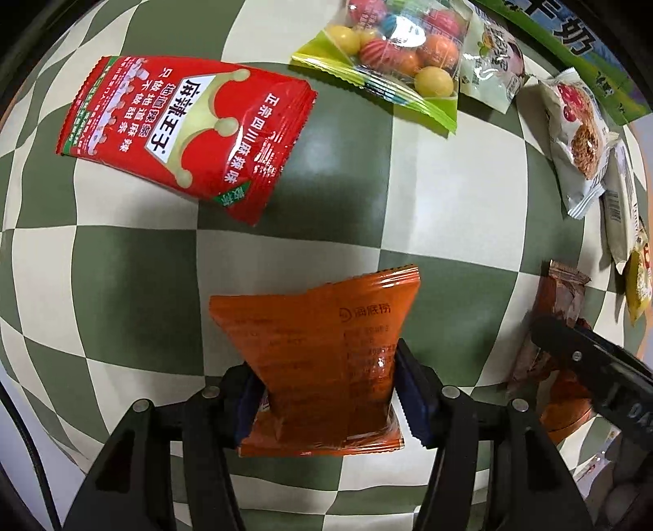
Give the pixel coordinates of an orange snack packet.
Answer: column 322, row 347
